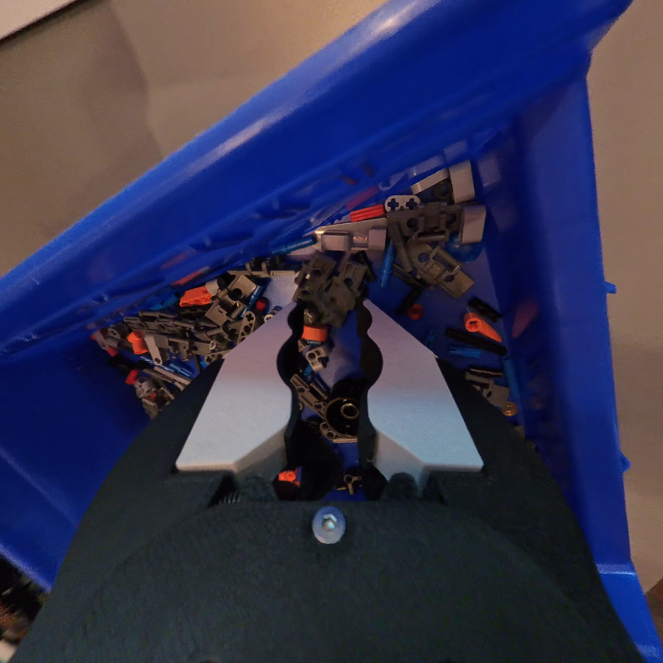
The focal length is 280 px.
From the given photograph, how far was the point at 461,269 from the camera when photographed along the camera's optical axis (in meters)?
0.135

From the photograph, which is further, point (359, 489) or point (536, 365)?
point (359, 489)

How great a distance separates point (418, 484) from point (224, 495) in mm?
44

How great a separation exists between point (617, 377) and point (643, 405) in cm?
2.3

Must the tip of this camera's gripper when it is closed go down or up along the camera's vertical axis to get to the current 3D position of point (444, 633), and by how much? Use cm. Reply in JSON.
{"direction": "down", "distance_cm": 5.7}

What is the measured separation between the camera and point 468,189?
0.374ft

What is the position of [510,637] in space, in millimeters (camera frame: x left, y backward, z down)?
(-24, -38, 42)

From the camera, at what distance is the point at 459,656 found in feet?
0.120

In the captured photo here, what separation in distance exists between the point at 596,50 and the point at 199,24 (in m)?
0.155

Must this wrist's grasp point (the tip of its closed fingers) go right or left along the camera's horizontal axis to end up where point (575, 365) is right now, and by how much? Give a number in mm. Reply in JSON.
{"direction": "right", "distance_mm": 84}

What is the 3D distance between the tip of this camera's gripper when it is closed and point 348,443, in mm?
108

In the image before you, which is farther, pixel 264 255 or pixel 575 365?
pixel 264 255

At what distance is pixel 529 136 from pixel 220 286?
0.143 meters

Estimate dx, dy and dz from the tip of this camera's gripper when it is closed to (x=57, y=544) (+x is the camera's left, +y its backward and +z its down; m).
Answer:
(0.162, -0.013, 0.141)

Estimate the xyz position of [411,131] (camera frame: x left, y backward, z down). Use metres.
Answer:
(-0.017, -0.058, -0.042)

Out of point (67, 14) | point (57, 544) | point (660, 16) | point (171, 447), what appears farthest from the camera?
point (57, 544)

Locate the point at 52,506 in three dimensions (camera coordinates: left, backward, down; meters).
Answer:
(0.167, -0.167, 0.105)

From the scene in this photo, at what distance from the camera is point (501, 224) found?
4.17 inches

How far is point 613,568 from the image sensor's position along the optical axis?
0.127 m

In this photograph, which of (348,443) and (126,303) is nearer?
(126,303)

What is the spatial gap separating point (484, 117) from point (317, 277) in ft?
0.297

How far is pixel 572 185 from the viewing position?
7.6 centimetres

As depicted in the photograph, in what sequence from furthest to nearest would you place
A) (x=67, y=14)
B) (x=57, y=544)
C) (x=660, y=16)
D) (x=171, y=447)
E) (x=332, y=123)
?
(x=57, y=544) → (x=67, y=14) → (x=660, y=16) → (x=171, y=447) → (x=332, y=123)

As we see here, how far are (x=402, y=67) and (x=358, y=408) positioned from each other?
0.506 feet

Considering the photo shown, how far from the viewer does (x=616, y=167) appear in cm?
11.0

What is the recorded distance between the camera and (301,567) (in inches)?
1.74

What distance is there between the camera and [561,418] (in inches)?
4.35
